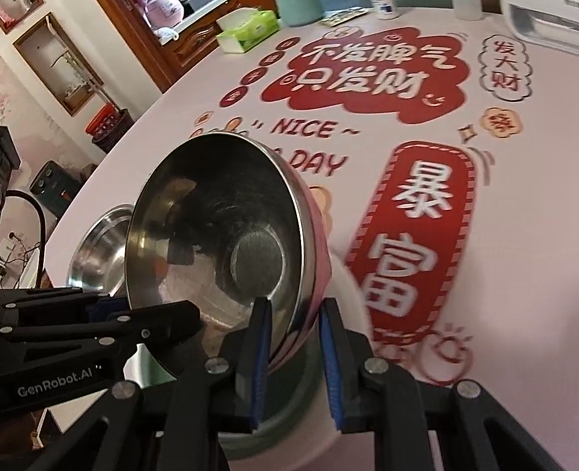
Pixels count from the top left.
(1) I'd like the distance from the camera to the spot at (x=301, y=48). No need to be exact. Don't use digits.
Solution: fifty-four centimetres
(2) Please tell me the depth of the spot at (x=221, y=234) as seen from the camera. No need to be exact. Don't use digits.
Solution: nineteen centimetres
(3) Quick check: how far is the spot at (x=82, y=251) from the spot at (x=221, y=234)? No need to be exact. Don't use digits.
Solution: thirty centimetres
